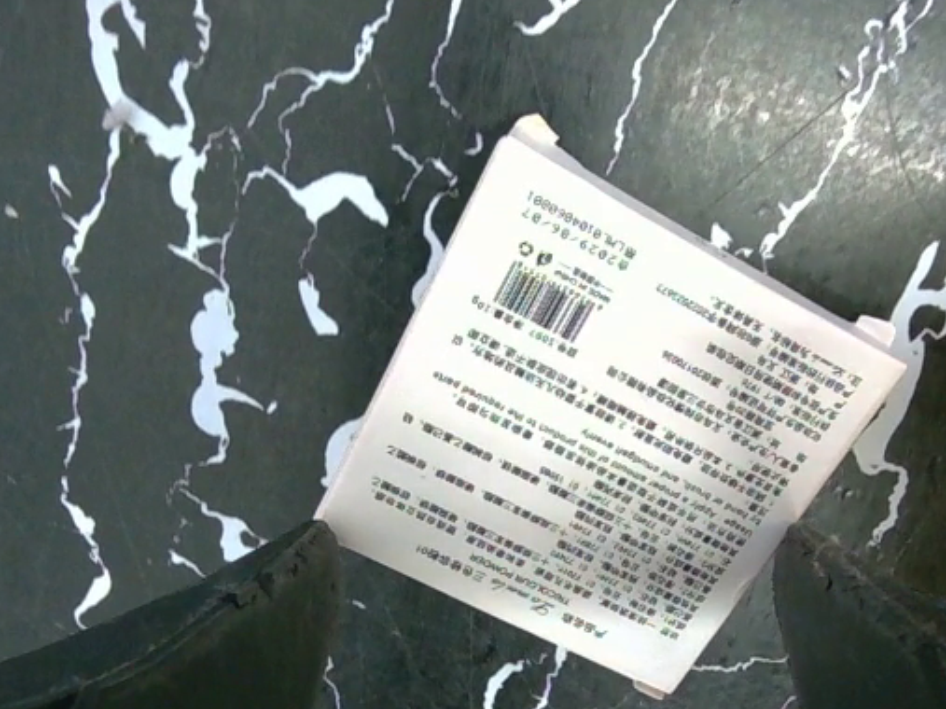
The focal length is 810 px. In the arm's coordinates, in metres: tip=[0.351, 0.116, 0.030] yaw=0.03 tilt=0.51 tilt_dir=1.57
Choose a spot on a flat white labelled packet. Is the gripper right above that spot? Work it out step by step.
Flat white labelled packet: pixel (614, 405)
Going straight down, the gripper lands at: (554, 534)
Gap right in the picture ≈ 0.011 m
Gap up in the picture ≈ 0.027 m
Picture right, in the arm's axes = (cos(yaw), sin(yaw)) = (cos(0.03), sin(0.03)) = (1.000, 0.030)
Picture up, in the arm's axes = (-sin(yaw), cos(yaw)) = (-0.030, 1.000)
Move = gap right * picture right + gap up * picture up = 0.011 * (1.000, 0.030) + 0.027 * (-0.030, 1.000) = (0.010, 0.027) m
Target = tip + move = (0.351, 0.116) + (0.010, 0.027) = (0.361, 0.143) m
Length of the move = sqrt(0.010^2 + 0.027^2) = 0.029 m
Lined up (within 0.02 m)? 0.029 >= 0.02, so no
